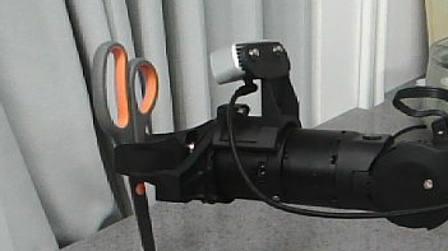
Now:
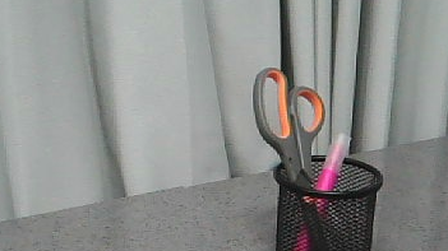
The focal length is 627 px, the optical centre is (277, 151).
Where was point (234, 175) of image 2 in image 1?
[62, 242]
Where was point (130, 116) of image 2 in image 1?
out of view
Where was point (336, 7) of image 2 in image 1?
[140, 53]
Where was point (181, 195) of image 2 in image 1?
out of view
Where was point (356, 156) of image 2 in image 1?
hidden
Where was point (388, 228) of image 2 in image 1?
out of view
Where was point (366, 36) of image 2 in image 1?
[177, 74]
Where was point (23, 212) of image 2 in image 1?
out of view
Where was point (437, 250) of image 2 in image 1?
out of view
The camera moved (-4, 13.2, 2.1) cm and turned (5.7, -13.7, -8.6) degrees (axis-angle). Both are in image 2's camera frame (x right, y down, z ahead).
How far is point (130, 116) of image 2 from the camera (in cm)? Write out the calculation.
In image 1: out of view, so can't triangulate
Depth: about 66.3 cm
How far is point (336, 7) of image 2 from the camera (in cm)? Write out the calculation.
In image 1: (140, 53)
Lens distortion: small
Corrected for the turn = (140, 53) rotated by (-5.7, 13.7, 8.6) degrees = (303, 110)
Disparity in y = 110 - 7 = 103 px
Pixels from centre = 110 - 151 = -41 px
Depth = (focal length * move down - pixels from centre * move ahead) / disparity = (627 * 13.2 - (-41) * 2.1) / 103 = (8276.4 - (-86.1)) / 103 = 8362.5 / 103 = 81.2 cm
